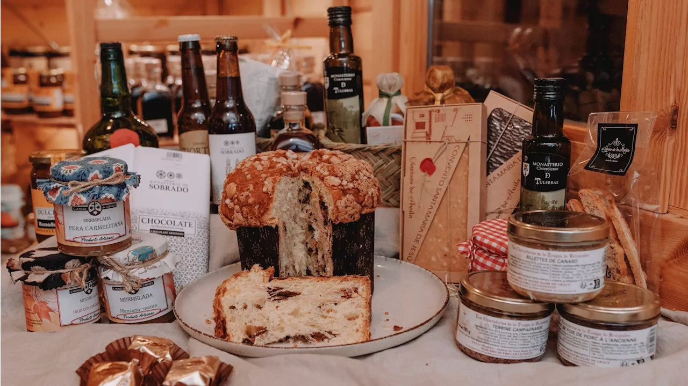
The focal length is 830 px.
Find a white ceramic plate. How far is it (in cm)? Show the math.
Pixel: (391, 310)
Endpoints: (178, 320), (446, 304)
Apparent span = sqrt((446 - 178)^2 + (320 - 304)^2) = 268 px
Real span ≈ 28.5 cm
Distance from the camera = focal length * real span / apparent span = 830 * 28.5 / 268 = 88.3 cm
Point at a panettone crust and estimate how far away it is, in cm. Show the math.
Pixel: (312, 167)
Endpoints: (222, 191), (376, 179)
Apparent span = sqrt((376 - 222)^2 + (191 - 179)^2) = 154 px
Real span ≈ 16.2 cm
Distance from the camera = focal length * real span / apparent span = 830 * 16.2 / 154 = 87.3 cm
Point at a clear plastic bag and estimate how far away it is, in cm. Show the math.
Pixel: (618, 188)
Endpoints: (610, 113), (628, 282)
Apparent span = sqrt((628 - 610)^2 + (282 - 113)^2) = 170 px
Real span ≈ 17.4 cm
Distance from the camera = focal length * real span / apparent span = 830 * 17.4 / 170 = 85.0 cm
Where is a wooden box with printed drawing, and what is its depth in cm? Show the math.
Pixel: (442, 184)
Endpoints: (435, 272), (449, 104)
Apparent span = sqrt((449 - 435)^2 + (272 - 104)^2) = 169 px
Real span ≈ 19.6 cm
Distance from the camera = focal length * real span / apparent span = 830 * 19.6 / 169 = 96.3 cm
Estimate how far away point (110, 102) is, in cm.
105.8
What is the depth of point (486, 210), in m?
0.96
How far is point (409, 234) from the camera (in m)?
0.99
